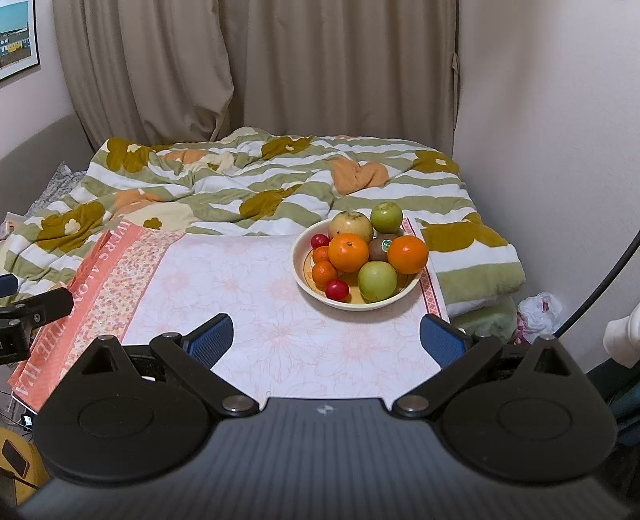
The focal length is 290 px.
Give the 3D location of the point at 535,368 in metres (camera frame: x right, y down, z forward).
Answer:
(0.059, 0.034, 0.062)

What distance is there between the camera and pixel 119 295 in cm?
42.4

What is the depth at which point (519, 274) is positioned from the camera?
1.858 ft

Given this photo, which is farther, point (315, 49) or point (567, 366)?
point (315, 49)

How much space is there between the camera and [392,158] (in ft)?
3.644

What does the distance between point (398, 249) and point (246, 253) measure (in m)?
0.253

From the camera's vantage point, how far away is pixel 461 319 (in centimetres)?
62.8

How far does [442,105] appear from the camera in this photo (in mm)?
1277

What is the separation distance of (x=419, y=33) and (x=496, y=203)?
87.5cm

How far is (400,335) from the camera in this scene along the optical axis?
366 mm

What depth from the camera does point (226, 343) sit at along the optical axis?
0.393 ft

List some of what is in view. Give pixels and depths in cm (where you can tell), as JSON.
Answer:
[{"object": "bowl", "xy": [305, 277]}, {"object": "fruits", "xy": [349, 252], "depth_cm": 40.4}]

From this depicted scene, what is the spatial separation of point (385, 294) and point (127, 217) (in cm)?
90.9

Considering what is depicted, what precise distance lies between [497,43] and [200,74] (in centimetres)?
127.5

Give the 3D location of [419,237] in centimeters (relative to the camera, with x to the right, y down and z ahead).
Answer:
(17.1, -1.6, 51.2)

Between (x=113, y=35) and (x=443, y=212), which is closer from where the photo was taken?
(x=443, y=212)

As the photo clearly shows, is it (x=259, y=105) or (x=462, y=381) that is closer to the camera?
(x=462, y=381)

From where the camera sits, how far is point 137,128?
1.336m
